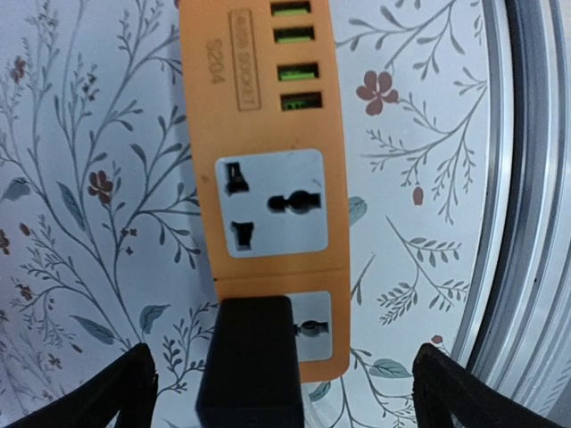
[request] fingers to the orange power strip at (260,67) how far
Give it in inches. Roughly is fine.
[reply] 4 in
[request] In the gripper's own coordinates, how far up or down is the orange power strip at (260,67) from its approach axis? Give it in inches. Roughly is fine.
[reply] up: 4 in
